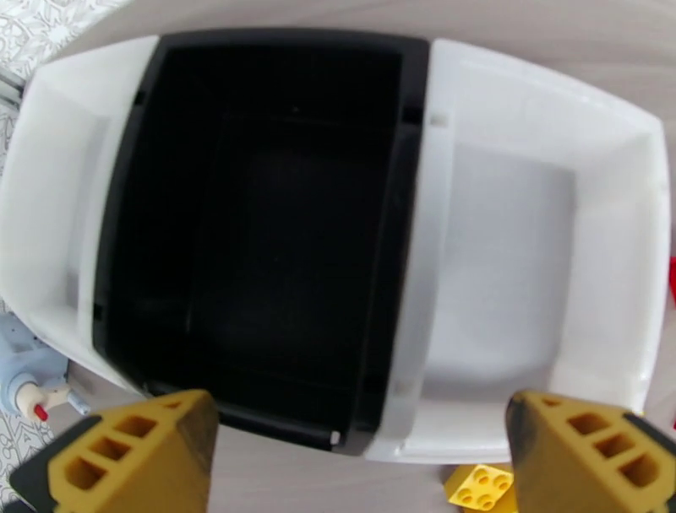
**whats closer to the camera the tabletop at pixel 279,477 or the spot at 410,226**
spot at 410,226

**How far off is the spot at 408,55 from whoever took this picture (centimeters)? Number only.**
11.2

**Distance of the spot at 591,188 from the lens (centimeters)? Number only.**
16.7

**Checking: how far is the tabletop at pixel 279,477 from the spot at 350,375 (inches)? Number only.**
3.5

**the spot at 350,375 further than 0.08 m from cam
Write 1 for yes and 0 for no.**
1

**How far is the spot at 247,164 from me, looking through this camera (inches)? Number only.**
7.6

